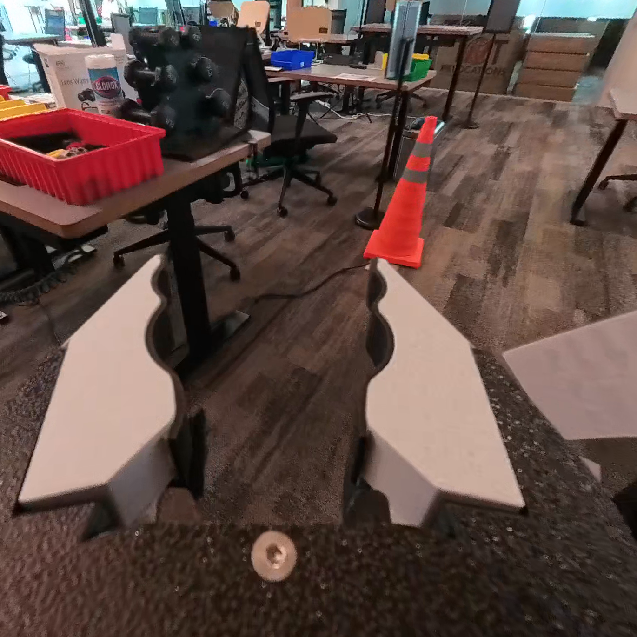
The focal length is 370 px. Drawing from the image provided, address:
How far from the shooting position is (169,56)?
90.2 centimetres

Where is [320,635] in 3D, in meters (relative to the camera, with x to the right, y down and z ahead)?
(0.000, 0.036, 0.046)

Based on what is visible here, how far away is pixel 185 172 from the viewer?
88.4cm

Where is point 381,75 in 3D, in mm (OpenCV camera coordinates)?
(432, -1762, 2659)

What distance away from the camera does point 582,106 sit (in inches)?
209.41

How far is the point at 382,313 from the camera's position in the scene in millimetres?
106

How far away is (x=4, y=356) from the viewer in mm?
1344

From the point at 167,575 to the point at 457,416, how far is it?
5.8 centimetres

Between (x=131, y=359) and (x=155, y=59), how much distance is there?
1170mm

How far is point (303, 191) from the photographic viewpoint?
8.936 feet

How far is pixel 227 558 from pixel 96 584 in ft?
0.054

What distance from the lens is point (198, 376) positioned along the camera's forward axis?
1.384m

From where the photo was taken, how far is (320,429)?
128.4cm

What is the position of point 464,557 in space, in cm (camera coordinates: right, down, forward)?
(1.9, 3.1, 5.5)

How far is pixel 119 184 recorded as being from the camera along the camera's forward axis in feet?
2.549
